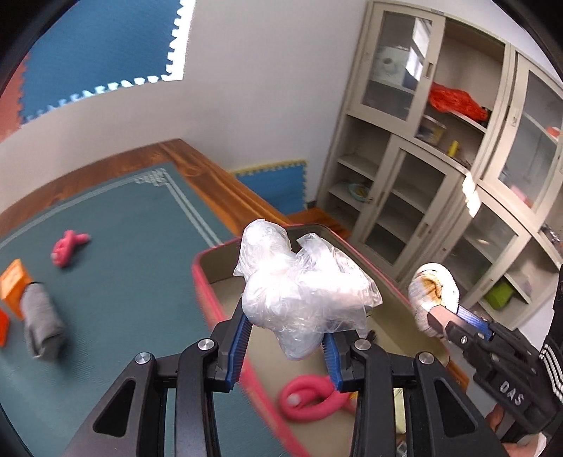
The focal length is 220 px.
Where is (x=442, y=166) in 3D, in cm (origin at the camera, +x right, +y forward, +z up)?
(81.6, 84.4, 41.5)

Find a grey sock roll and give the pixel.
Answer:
(42, 320)

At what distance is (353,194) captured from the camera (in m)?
1.467

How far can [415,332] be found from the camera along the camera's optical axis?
0.203m

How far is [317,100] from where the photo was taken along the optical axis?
954 millimetres

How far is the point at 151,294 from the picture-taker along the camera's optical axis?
220 millimetres

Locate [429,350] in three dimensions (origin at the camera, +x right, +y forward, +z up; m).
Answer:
(0.167, 0.188, -0.120)

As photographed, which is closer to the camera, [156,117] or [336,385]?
[336,385]

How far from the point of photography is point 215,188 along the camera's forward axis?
1.374 ft

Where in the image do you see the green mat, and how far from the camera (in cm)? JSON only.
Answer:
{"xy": [123, 264], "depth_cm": 23.9}

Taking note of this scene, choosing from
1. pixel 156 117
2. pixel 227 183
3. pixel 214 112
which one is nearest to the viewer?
pixel 227 183

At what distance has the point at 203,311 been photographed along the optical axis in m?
0.221

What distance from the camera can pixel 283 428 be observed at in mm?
109

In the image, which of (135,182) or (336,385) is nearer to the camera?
(336,385)

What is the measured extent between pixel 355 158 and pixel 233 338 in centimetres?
162.9

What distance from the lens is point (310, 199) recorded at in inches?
60.68

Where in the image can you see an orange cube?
[12,285]

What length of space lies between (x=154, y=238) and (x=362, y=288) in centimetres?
30.4

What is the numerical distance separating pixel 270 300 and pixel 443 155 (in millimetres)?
1194

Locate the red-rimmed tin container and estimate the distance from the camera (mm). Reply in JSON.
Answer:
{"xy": [202, 281], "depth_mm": 181}

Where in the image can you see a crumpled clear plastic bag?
(299,299)

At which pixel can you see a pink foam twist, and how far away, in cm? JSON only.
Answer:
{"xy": [310, 397], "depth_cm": 15.5}

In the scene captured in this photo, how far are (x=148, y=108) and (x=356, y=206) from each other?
4.385 feet
